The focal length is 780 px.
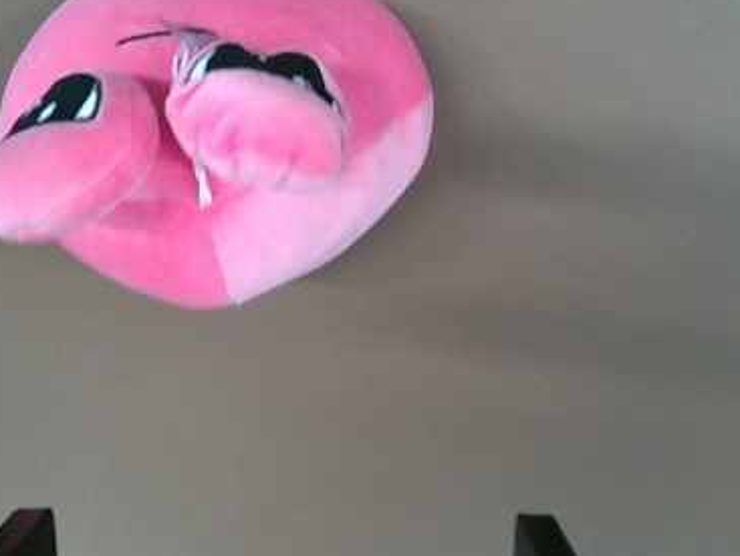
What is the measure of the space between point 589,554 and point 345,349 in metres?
0.222

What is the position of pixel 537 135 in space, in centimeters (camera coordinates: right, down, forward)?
(8.8, -7.5, 41.2)

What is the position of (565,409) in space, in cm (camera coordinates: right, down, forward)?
(11.8, 8.0, 47.9)

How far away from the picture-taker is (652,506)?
20.03 inches

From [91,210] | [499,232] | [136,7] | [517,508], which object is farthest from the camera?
[517,508]

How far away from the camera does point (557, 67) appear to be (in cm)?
39.8

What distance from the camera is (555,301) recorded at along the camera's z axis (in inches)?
17.73

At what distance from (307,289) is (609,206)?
0.173 meters

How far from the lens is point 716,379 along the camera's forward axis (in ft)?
1.553

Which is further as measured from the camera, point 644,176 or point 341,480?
point 341,480

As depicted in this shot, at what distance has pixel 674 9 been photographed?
38.8 cm

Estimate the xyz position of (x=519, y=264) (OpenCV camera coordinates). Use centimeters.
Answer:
(8.3, -0.8, 44.1)

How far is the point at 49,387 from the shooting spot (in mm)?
466

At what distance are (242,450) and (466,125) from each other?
9.45 inches

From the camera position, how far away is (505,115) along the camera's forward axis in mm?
408

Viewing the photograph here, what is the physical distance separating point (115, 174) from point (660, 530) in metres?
0.441

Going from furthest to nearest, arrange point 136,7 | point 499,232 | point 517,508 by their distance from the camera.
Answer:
1. point 517,508
2. point 499,232
3. point 136,7

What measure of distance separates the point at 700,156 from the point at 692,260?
61 mm

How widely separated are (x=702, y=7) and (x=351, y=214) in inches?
8.64

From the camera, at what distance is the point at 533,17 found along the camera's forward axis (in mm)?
388

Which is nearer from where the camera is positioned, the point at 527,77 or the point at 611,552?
the point at 527,77

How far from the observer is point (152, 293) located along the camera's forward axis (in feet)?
1.037

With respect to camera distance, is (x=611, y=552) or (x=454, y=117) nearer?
(x=454, y=117)
